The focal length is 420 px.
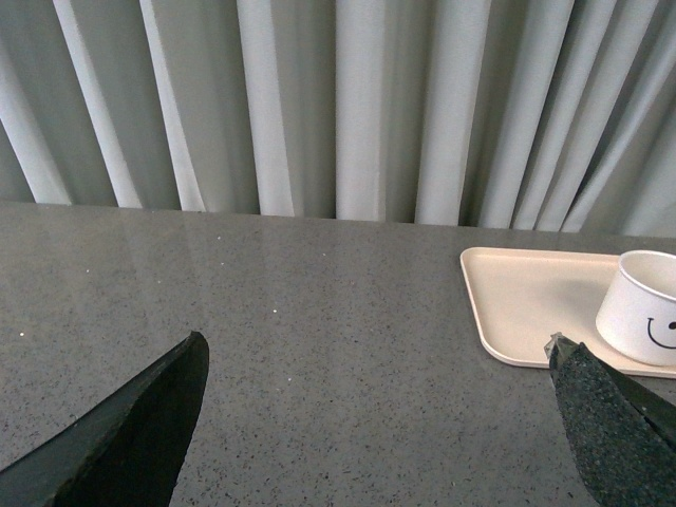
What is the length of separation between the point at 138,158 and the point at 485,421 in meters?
0.641

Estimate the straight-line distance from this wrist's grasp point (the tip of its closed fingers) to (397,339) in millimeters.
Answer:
359

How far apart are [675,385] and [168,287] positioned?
56.0 centimetres

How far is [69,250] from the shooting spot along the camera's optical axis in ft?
2.018

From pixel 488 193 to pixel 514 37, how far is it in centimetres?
22.1

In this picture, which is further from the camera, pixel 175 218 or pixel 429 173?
pixel 175 218

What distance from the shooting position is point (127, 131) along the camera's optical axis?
0.657 m

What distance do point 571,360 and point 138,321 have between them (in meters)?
0.475

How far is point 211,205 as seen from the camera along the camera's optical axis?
718 mm

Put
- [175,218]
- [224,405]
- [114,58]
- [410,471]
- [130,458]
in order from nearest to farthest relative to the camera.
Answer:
[130,458] < [410,471] < [224,405] < [114,58] < [175,218]

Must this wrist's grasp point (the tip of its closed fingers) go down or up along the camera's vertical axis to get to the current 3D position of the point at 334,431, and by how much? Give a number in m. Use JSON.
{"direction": "down", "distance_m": 0.122}

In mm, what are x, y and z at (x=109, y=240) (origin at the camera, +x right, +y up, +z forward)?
(-351, 30, 645)

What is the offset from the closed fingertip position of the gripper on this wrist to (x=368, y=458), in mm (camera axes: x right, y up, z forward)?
(15, -136, 230)

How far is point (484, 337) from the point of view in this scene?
0.444 m

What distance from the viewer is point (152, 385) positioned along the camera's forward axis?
3.06 inches

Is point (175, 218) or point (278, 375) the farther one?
point (175, 218)

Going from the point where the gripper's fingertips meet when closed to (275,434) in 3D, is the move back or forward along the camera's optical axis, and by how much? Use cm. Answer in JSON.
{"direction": "forward", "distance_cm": 24.7}

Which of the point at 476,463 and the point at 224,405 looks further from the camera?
the point at 224,405

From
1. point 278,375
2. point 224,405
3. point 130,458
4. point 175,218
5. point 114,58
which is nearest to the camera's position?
point 130,458

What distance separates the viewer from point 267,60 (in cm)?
55.6

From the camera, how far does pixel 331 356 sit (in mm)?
427

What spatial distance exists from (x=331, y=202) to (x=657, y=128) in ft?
1.593

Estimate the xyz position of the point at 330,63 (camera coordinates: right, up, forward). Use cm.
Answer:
(-1.1, 27.9, 59.8)

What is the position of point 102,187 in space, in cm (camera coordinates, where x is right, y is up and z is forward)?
(-42.6, 13.2, 75.9)

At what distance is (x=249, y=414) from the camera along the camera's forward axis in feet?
1.198

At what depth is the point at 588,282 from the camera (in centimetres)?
54.6

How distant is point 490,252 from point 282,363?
1.148 feet
